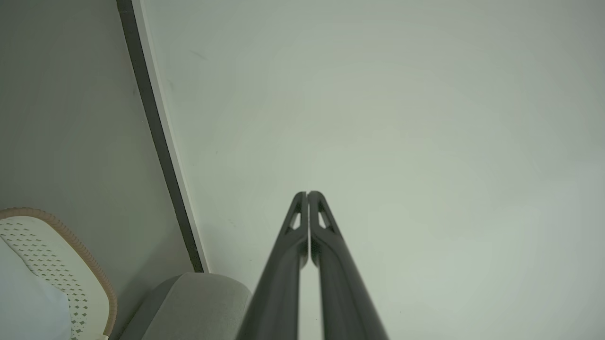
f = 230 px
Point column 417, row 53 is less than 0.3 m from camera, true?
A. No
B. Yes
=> A
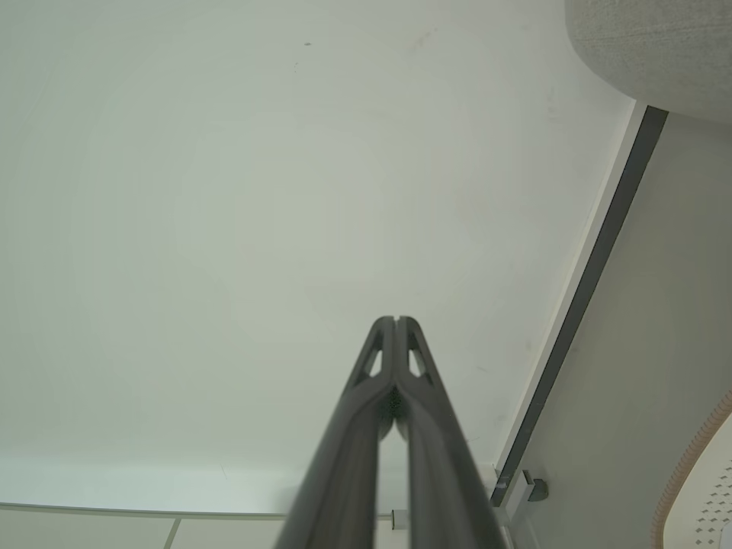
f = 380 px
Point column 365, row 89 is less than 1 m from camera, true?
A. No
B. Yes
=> B
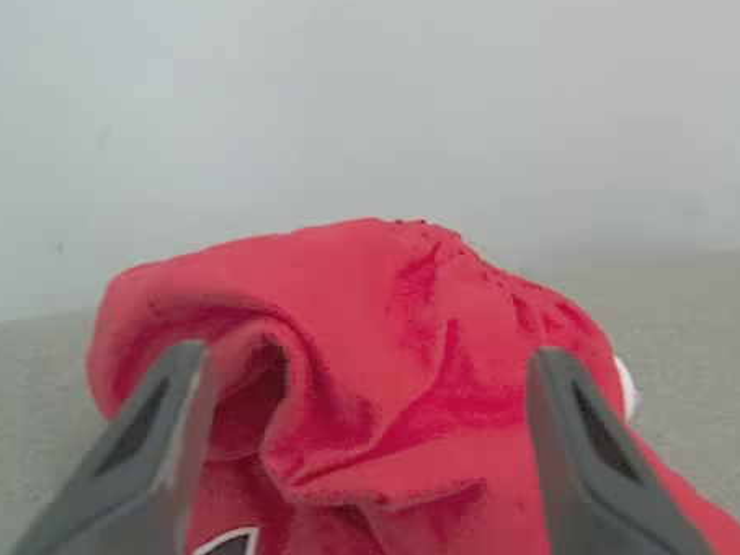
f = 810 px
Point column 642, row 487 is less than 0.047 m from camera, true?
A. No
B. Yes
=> A
